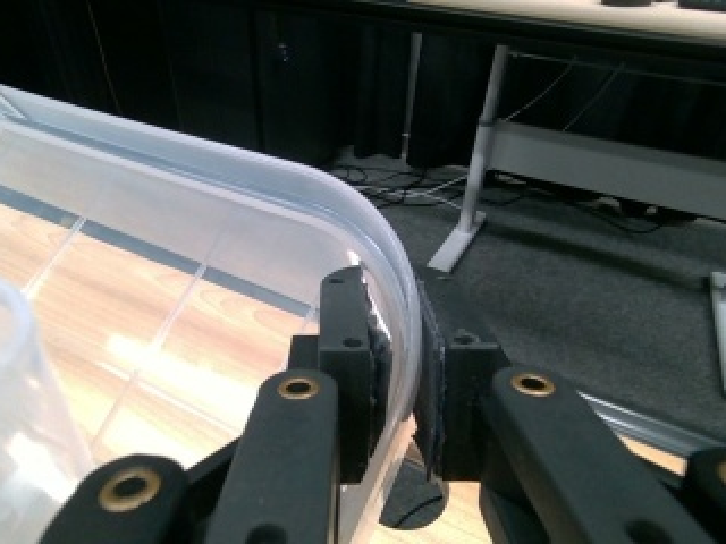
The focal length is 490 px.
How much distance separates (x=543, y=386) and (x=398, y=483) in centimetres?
21.2

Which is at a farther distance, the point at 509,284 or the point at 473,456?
the point at 509,284

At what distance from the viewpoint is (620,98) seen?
152.5cm

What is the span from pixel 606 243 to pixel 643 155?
39.6 centimetres

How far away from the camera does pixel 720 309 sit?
136.7 centimetres

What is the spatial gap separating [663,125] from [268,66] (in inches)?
47.54

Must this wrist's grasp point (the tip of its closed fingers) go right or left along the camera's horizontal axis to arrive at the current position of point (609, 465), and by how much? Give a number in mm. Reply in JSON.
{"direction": "right", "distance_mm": 23}

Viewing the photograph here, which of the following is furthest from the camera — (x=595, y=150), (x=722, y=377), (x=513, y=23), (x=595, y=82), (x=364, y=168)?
(x=364, y=168)

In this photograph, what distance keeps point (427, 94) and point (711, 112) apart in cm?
88.5

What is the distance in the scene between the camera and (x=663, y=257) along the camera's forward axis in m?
1.607

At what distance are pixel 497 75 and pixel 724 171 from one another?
2.020 feet

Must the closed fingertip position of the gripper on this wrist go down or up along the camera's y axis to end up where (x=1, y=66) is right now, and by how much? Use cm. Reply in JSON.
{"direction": "up", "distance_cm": 49.0}

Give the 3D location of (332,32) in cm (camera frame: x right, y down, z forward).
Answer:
(-10.3, -79.6, 163.1)

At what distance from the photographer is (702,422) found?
1.122 meters

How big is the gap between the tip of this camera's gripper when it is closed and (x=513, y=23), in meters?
0.810

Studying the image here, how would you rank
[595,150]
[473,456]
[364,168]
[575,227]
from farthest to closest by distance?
[364,168], [575,227], [595,150], [473,456]

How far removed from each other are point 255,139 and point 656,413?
1.242 meters

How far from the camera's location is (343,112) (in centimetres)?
193.8

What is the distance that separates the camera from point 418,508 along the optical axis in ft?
0.811

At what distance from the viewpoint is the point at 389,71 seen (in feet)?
6.044

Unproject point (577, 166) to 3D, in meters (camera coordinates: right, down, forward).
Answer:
(0.608, -0.300, 1.420)

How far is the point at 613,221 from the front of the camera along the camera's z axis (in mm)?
1771

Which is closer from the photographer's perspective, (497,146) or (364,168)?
(497,146)

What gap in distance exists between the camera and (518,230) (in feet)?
5.601

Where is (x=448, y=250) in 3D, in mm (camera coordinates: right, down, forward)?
(261, -67, 1537)

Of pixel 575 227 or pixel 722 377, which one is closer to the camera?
pixel 722 377

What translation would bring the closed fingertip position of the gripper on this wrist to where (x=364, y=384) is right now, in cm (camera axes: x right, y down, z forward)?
(-0.5, 1.1, -3.5)
